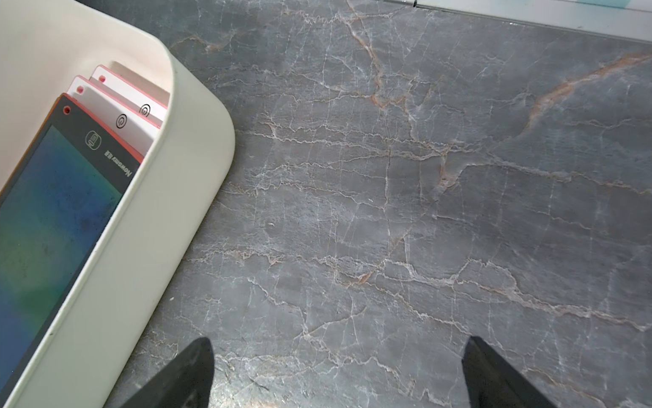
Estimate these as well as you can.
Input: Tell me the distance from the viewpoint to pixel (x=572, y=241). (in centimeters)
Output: 15.5 cm
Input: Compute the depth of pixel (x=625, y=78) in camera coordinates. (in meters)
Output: 0.161 m
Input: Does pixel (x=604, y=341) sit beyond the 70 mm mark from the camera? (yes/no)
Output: yes
